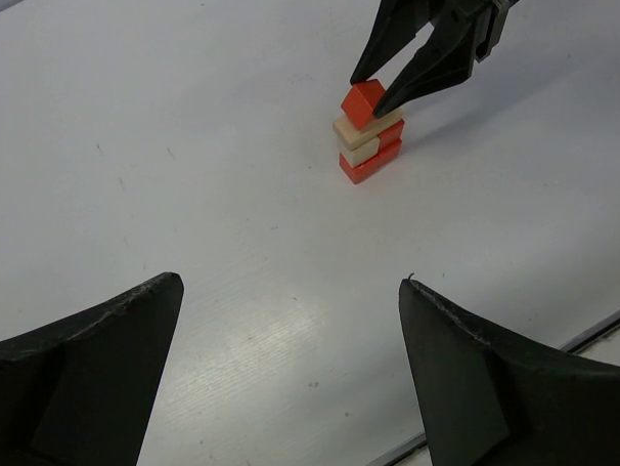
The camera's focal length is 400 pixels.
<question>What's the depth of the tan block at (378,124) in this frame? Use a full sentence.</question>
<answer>The tan block at (378,124) sits 36.5 cm from the camera.</answer>
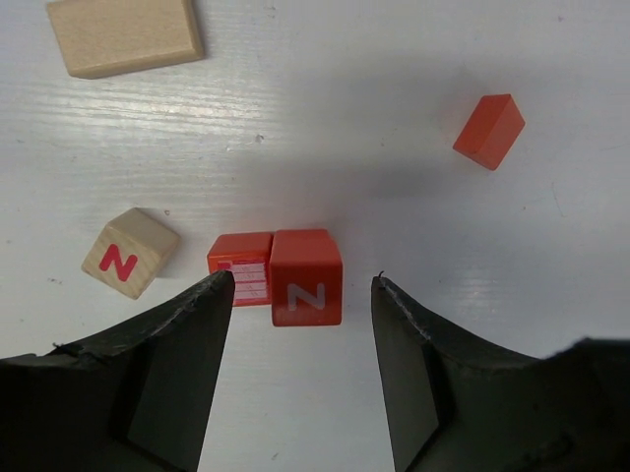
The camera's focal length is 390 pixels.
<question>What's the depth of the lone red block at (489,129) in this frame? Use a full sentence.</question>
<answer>The lone red block at (489,129) sits 17.6 cm from the camera.</answer>
